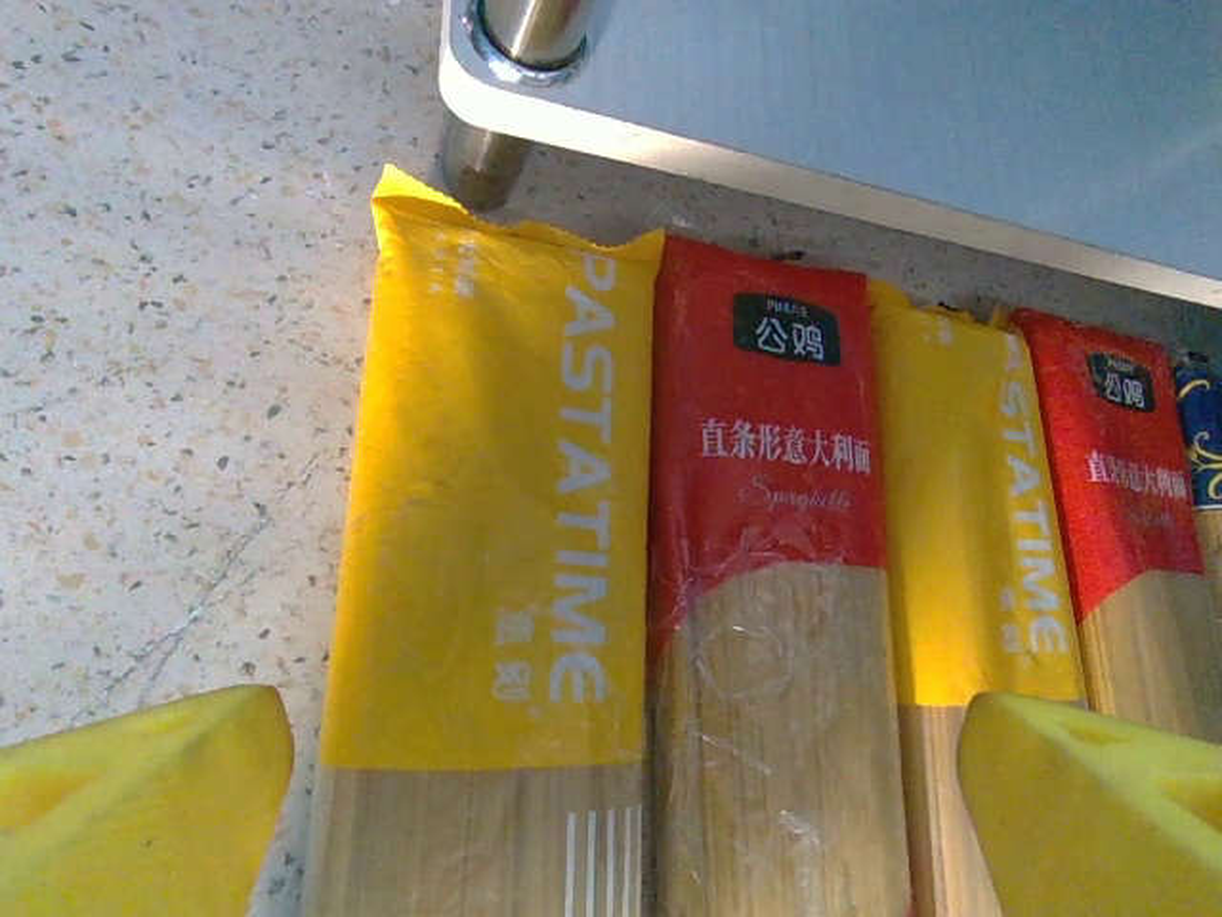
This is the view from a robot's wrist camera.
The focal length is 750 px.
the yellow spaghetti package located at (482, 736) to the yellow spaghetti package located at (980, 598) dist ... 167 millimeters
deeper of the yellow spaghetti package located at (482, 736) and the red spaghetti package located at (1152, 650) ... the red spaghetti package
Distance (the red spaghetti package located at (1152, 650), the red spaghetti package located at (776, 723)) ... 162 millimeters
